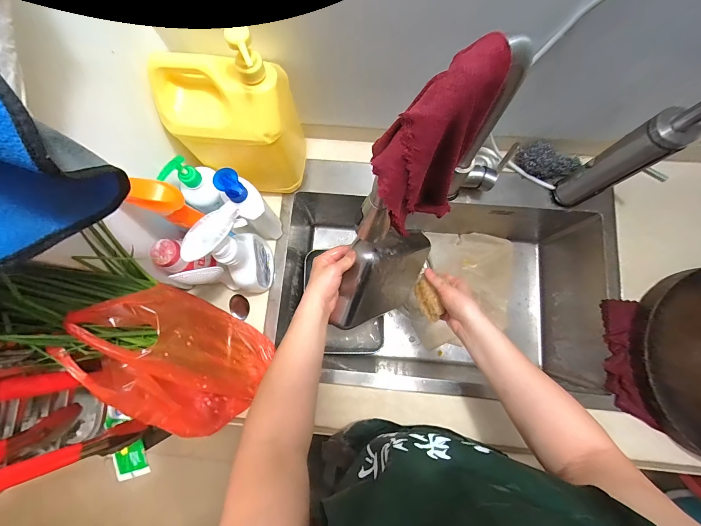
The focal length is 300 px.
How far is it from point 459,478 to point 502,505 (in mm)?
46

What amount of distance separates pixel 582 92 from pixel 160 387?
0.906 m

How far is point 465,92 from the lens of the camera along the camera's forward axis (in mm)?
247

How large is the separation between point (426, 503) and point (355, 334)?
0.521 meters

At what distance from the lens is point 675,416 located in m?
0.503

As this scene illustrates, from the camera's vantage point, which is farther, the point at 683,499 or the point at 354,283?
the point at 683,499

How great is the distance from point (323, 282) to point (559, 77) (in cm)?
67.5

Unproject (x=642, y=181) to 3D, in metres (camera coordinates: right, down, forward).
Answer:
(0.489, -0.137, 0.508)

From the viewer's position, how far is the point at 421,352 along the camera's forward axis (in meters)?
0.778

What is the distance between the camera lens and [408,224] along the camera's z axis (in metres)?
0.853

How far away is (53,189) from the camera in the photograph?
0.732 feet

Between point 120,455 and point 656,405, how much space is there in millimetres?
936

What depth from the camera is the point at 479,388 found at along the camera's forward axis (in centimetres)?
55.2

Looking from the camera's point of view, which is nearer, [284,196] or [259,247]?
[259,247]

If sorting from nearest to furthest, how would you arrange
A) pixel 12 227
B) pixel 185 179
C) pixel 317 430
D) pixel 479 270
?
pixel 12 227, pixel 185 179, pixel 317 430, pixel 479 270

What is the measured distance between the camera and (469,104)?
260 mm

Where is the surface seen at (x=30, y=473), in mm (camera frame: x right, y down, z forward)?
(-348, 229, 330)

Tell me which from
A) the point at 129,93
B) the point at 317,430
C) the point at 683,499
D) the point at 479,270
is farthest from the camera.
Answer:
the point at 683,499

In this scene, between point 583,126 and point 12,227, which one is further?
point 583,126

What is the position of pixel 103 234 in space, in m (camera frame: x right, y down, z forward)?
(-0.312, -0.036, 0.384)

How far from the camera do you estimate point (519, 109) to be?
0.766 m

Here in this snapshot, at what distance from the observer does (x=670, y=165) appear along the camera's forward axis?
25.63 inches

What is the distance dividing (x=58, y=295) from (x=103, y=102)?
233 mm
